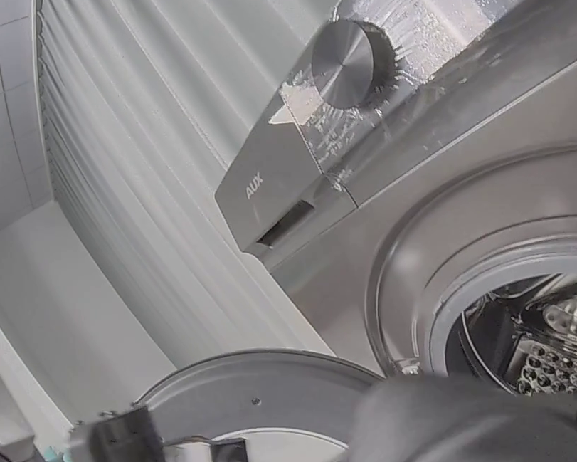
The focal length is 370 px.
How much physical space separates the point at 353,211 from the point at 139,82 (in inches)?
57.86

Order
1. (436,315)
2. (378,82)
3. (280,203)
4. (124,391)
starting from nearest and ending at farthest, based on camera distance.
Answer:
(378,82)
(436,315)
(280,203)
(124,391)

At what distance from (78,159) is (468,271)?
9.732ft

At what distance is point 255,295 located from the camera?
5.527ft

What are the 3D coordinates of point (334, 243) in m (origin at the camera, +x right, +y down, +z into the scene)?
(0.044, 0.011, 0.350)

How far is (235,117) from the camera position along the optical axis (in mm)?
1152

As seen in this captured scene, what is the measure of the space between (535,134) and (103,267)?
14.118 feet

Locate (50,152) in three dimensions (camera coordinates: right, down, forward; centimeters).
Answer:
(-224.4, -76.1, 325.8)

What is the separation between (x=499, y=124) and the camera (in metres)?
0.187

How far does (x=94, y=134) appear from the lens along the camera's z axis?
84.53 inches

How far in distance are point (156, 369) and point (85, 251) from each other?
57.81 inches

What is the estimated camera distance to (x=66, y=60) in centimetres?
196.9

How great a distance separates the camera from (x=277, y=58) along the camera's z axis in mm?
931

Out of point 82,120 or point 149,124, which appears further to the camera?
point 82,120

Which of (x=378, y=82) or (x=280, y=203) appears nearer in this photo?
(x=378, y=82)

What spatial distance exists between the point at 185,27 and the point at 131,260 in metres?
2.156

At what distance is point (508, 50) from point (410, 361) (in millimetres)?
327

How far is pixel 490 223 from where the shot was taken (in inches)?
9.17

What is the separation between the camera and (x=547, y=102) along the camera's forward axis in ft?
0.529

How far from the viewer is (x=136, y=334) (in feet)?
12.370

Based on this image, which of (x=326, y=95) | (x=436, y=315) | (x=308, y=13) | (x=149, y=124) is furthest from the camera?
(x=149, y=124)

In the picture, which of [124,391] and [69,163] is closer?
[69,163]

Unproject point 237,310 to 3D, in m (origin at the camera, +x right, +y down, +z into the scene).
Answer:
(-0.266, 0.401, 1.893)
